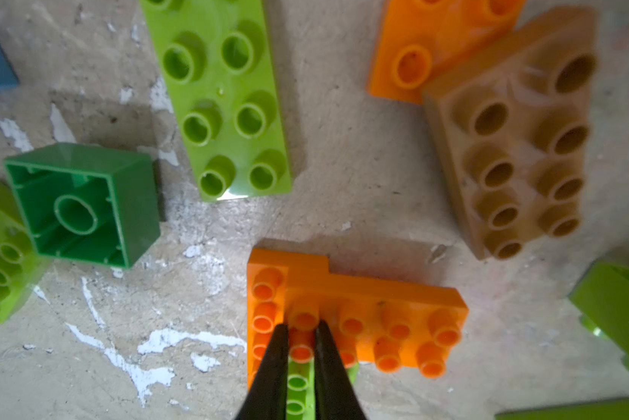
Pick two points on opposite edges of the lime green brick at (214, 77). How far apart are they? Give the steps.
True span ≈ 3.1 cm
Opposite edges: (166, 86), (272, 68)
Span in pixels = sqrt((272 - 166)^2 + (86 - 68)^2) = 108 px
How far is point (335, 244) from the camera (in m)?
0.103
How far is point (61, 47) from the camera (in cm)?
8.0
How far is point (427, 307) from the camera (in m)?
0.088
